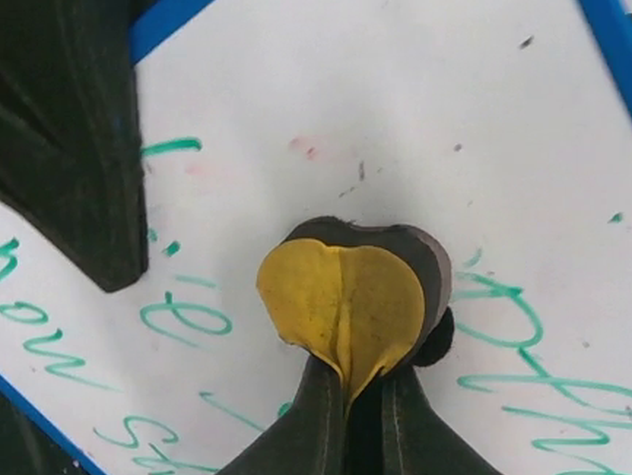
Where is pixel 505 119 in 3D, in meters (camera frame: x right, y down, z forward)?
(0.034, -0.021, 0.111)

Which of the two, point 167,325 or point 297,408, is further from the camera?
point 167,325

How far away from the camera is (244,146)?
0.437ft

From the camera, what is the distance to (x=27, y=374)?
8.07 inches

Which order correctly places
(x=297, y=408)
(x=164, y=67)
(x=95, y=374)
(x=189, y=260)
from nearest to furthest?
(x=297, y=408), (x=164, y=67), (x=189, y=260), (x=95, y=374)

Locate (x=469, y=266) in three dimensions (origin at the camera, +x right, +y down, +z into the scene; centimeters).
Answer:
(3.2, 0.6, 12.8)

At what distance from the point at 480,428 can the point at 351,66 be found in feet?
0.298

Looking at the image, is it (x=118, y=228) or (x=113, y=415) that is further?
(x=113, y=415)

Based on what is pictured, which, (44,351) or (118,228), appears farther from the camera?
(44,351)

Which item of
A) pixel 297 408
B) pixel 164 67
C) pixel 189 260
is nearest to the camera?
pixel 297 408

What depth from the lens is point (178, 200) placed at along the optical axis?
0.147 m

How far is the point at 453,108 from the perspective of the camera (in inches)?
4.46

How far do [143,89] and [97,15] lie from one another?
2.1 cm

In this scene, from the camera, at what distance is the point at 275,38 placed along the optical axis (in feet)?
0.388

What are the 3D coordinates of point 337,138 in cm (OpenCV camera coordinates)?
(0.5, -1.9, 12.5)

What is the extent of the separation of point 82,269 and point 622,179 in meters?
0.123

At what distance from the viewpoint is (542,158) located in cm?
11.2

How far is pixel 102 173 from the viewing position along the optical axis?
5.46 inches

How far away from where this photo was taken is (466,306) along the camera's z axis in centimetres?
13.3

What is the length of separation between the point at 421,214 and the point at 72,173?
0.245 ft

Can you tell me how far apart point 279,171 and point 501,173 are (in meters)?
0.045

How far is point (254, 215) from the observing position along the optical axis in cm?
14.2

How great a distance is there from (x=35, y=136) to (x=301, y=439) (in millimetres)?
86
